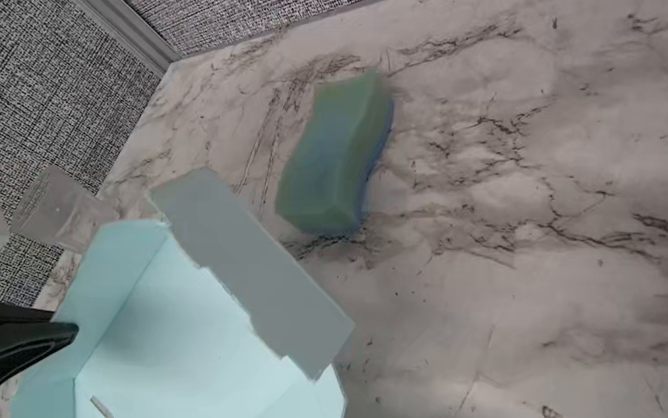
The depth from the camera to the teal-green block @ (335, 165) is 300 mm.
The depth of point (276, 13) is 570 mm.
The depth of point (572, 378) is 187 mm.
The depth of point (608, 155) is 227 mm.
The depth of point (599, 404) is 177 mm.
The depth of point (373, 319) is 261 mm.
